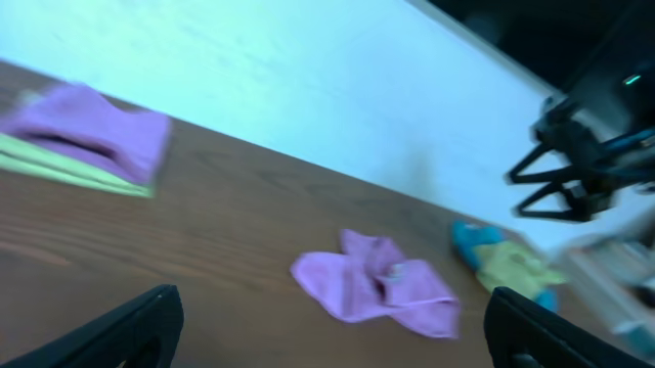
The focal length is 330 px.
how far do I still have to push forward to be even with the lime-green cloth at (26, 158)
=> roughly 246 mm
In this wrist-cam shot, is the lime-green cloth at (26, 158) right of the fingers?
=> no
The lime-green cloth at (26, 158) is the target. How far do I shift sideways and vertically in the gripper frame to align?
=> left 315 mm, down 54 mm
